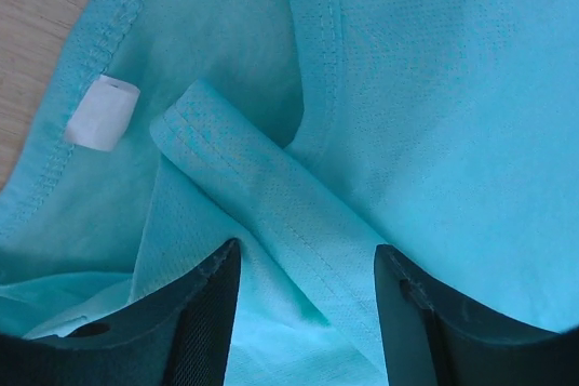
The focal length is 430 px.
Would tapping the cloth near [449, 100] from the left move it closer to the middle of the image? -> No
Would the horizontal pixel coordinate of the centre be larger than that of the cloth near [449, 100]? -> No
